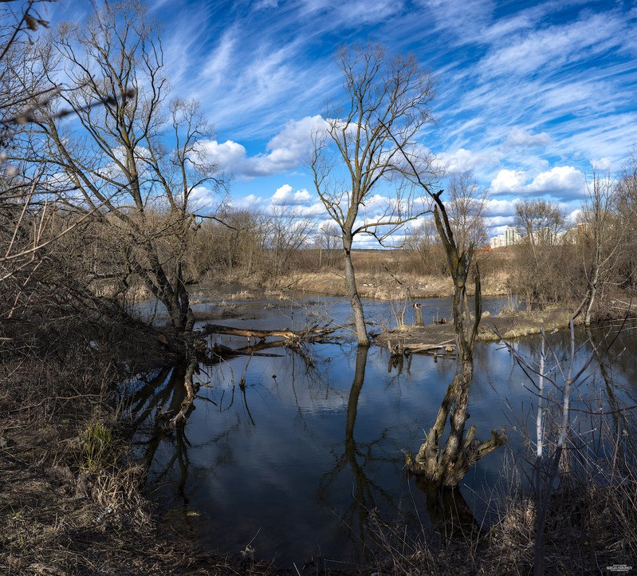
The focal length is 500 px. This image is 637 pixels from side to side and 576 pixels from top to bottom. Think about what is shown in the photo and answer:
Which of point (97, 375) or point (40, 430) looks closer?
point (40, 430)

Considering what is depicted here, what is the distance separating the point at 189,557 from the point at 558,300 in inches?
997

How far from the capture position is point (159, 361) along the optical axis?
615 inches

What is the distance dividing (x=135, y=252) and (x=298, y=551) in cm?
994

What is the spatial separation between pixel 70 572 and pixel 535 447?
6.42 m

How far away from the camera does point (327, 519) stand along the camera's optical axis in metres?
6.96

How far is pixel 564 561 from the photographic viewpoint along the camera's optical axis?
4.40 metres

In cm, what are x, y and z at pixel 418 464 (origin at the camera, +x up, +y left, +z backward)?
(-280, -159, -801)

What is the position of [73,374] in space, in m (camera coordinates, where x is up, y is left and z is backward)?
(-1.58, 4.48, -9.23)

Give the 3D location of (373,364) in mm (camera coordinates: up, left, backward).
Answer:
(-2494, -1802, -16531)

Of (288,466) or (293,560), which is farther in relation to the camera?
(288,466)

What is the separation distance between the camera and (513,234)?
3394 centimetres

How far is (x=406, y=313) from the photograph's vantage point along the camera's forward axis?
2541cm

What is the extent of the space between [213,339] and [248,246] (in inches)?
1016

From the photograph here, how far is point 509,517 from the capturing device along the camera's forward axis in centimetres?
533

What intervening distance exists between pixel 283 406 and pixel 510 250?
3031 cm

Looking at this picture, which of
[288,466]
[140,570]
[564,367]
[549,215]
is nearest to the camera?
[140,570]

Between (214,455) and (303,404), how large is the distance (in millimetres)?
3418

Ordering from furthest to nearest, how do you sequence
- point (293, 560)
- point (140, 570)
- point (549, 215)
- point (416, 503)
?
1. point (549, 215)
2. point (416, 503)
3. point (293, 560)
4. point (140, 570)

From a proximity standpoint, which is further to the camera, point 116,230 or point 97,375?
point 116,230

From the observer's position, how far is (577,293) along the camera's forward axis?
2561 centimetres

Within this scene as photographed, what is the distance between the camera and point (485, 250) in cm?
3747

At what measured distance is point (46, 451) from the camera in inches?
291
